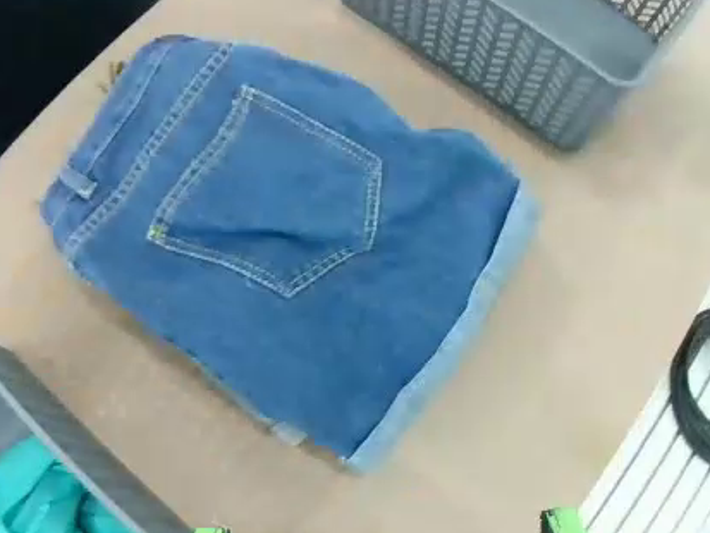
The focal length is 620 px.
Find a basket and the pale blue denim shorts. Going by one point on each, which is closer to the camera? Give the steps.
Basket: pixel (550, 16), depth ≈ 55.4 cm
Pale blue denim shorts: pixel (322, 248), depth ≈ 40.4 cm
Comparison: 40.4 < 55.4
Answer: pale blue denim shorts
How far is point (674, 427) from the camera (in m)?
0.623
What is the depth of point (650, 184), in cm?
52.3
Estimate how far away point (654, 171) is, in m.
0.526
